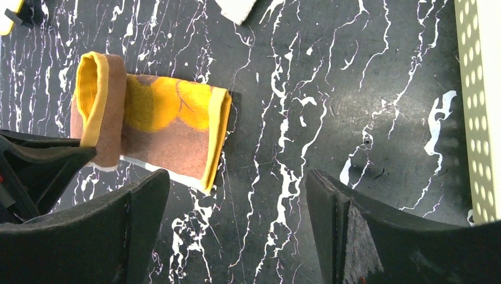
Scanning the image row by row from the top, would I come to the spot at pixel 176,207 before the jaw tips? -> no
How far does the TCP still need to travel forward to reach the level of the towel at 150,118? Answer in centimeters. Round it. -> 17 centimeters
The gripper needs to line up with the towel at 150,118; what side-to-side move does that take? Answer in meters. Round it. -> 0.12 meters left
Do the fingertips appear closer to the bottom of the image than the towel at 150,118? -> yes
